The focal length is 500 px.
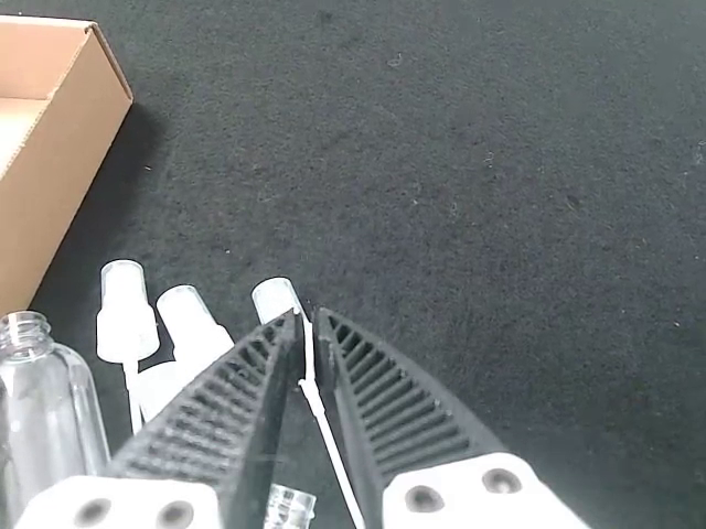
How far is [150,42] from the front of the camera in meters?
0.321

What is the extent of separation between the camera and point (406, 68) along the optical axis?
0.293 m

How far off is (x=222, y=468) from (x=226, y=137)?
22.0 centimetres

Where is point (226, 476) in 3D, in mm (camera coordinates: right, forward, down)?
(-20, 84, 37)

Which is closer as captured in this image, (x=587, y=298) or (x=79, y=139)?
(x=587, y=298)

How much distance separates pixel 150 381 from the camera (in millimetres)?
197

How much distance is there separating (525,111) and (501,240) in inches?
3.35

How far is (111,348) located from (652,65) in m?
0.314

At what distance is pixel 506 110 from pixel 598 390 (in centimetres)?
15.3

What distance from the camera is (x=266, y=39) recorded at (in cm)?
31.5

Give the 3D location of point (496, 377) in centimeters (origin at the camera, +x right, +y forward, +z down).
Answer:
(6.0, 19.9, 4.7)

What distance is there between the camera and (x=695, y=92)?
0.269 m

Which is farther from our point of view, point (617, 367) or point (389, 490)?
point (617, 367)

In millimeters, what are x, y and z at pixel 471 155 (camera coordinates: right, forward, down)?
(65, 257, -53)

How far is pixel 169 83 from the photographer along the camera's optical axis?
30.0cm

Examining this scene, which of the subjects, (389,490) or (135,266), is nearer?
(389,490)

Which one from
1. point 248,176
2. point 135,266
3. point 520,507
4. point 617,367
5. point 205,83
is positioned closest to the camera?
point 520,507

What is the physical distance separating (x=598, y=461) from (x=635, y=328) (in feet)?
0.189

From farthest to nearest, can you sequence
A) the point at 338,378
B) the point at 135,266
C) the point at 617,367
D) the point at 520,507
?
the point at 135,266
the point at 617,367
the point at 338,378
the point at 520,507

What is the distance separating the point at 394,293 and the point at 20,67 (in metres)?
0.242

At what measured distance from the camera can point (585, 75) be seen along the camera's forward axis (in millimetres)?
281

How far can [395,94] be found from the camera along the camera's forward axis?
0.283m

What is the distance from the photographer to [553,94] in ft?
0.901
